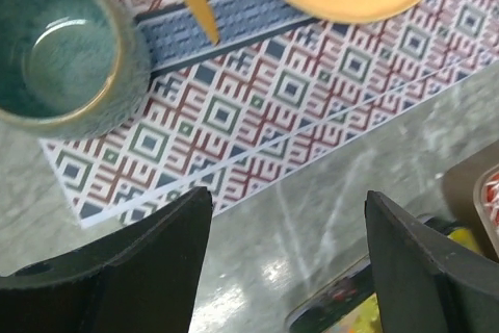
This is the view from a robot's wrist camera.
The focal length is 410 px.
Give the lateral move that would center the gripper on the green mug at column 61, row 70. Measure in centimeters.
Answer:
left by 17.7cm
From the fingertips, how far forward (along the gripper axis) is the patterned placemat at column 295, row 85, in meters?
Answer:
~0.181m
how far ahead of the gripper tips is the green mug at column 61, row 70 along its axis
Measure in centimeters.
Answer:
~15.4cm
